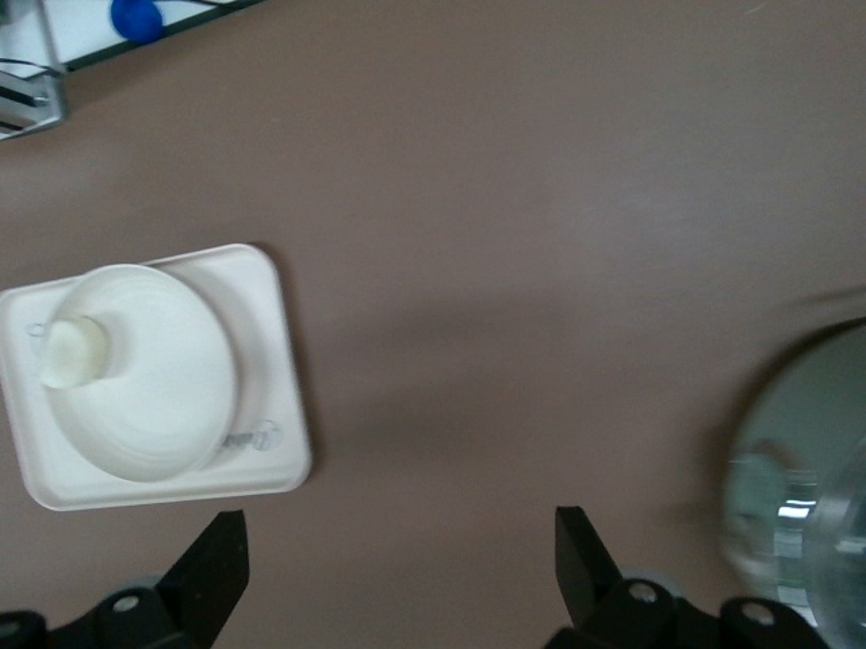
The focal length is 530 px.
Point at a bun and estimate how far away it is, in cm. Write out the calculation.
Pixel: (75, 349)
Endpoints: (73, 387), (78, 317)
Apparent span = √((78 - 73)² + (387 - 317)²) = 70 px
Real span ≈ 6.3 cm
Distance from the camera = focal length · real span / apparent span = 530 · 6.3 / 70 = 47.7 cm
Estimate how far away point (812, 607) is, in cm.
28.9
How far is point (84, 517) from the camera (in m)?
0.513
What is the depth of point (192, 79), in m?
0.439
